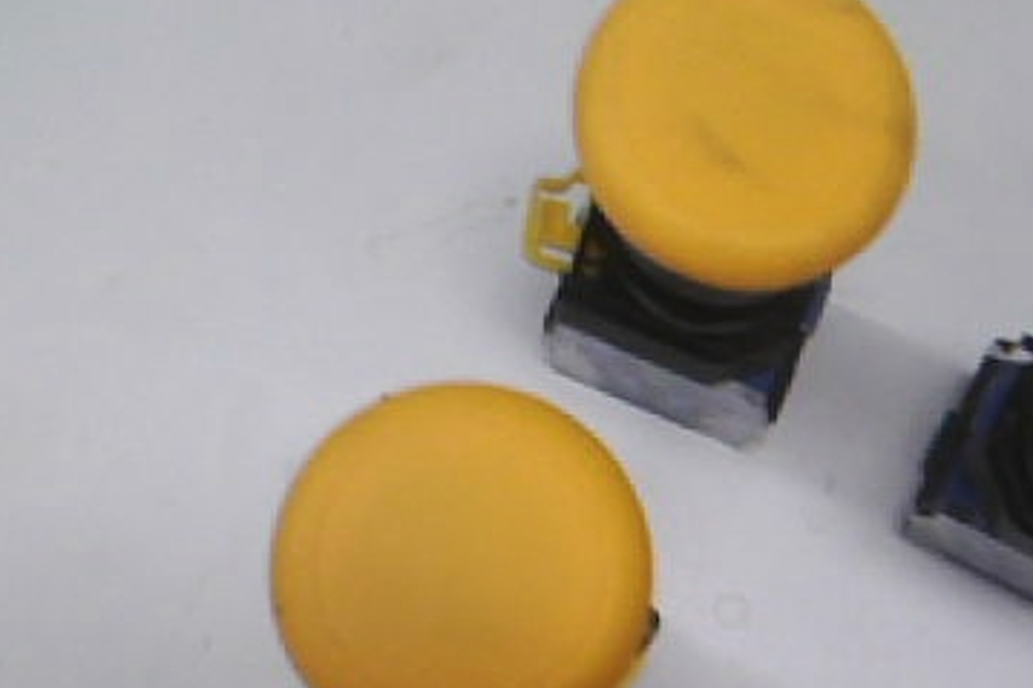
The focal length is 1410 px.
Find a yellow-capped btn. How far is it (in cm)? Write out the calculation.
Position in the image: (743, 90)
Edges: (576, 122), (864, 246)
Span in the image = sqrt((864 - 576)**2 + (246 - 122)**2) = 314 px
Physical span ~ 3.4 cm
Depth = focal length * physical span / span in the image = 1410 * 3.4 / 314 = 15.3 cm
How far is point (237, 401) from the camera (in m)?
0.217
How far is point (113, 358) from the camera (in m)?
0.216
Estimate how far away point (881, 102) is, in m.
0.155
